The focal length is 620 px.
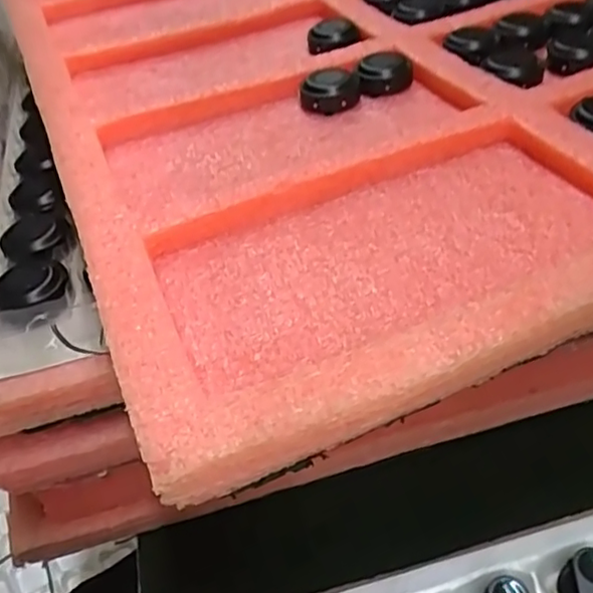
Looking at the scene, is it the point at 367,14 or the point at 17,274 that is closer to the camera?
the point at 17,274

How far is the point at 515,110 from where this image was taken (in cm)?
26.3

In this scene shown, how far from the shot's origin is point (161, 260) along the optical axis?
0.232m

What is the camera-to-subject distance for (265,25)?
0.376m

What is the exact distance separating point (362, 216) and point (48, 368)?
0.133 meters

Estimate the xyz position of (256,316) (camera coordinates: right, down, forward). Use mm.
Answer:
(-13, 7, 208)

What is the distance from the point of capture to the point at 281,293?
21.4 cm

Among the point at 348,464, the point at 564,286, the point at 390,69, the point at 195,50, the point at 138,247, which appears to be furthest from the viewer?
the point at 195,50

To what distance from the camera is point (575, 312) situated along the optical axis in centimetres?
18.0

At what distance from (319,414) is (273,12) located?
0.298 metres

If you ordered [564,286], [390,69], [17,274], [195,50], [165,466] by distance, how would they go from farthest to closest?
[195,50] → [390,69] → [17,274] → [564,286] → [165,466]

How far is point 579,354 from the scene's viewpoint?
32.7 centimetres

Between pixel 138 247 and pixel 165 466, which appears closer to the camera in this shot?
pixel 165 466

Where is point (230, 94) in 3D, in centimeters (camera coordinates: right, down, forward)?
(-3.2, -9.9, 30.8)

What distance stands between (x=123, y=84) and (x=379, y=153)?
0.565 ft

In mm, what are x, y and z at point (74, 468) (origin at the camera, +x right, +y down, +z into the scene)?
(-95, 74, 266)

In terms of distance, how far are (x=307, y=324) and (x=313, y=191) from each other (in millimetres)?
65

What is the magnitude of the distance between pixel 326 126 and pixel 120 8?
222 millimetres

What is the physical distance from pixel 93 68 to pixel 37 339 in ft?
0.625

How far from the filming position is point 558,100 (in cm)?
26.7

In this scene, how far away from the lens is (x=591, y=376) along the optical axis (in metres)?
0.340

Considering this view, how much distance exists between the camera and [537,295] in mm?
182

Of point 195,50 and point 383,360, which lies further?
point 195,50
